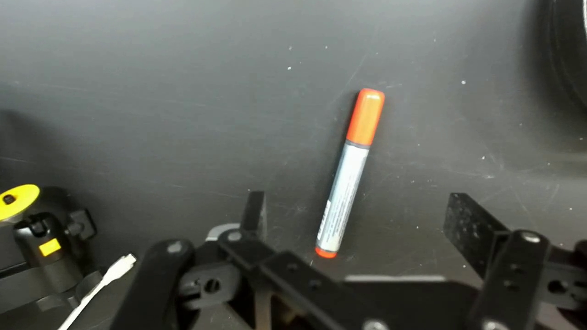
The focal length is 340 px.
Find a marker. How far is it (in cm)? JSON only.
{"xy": [372, 97], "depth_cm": 22.4}
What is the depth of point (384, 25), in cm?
22.3
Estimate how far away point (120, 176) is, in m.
0.258
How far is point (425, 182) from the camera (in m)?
0.258
